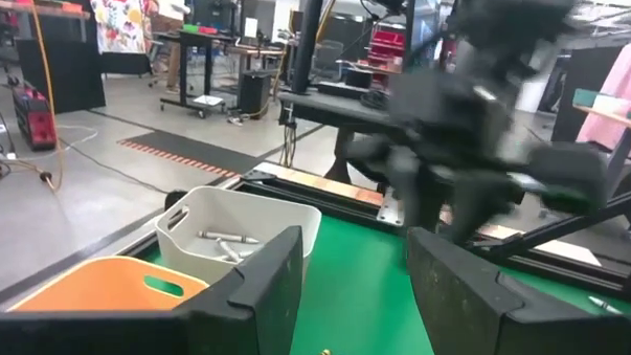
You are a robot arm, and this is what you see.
Q1. Checking: how far is the surface at x=158, y=89 from my camera right now?
(a) 2806 centimetres (b) 895 centimetres (c) 1585 centimetres (d) 505 centimetres
A1. (d) 505 centimetres

Q2. Checking: how far is the surface at x=121, y=195 from my camera right now?
(a) 104 centimetres (b) 226 centimetres
A2. (b) 226 centimetres

Q3. Checking: how far is the surface at x=115, y=63 from my camera right now?
(a) 466 centimetres (b) 814 centimetres (c) 1421 centimetres (d) 267 centimetres
A3. (a) 466 centimetres

Q4. Checking: how far is the surface at x=160, y=300 from my camera right now?
(a) 49 centimetres (b) 35 centimetres (c) 100 centimetres (d) 70 centimetres
A4. (b) 35 centimetres

Q5. Checking: how far is the surface at x=583, y=149 from my camera right now?
(a) 9 centimetres (b) 19 centimetres
A5. (b) 19 centimetres

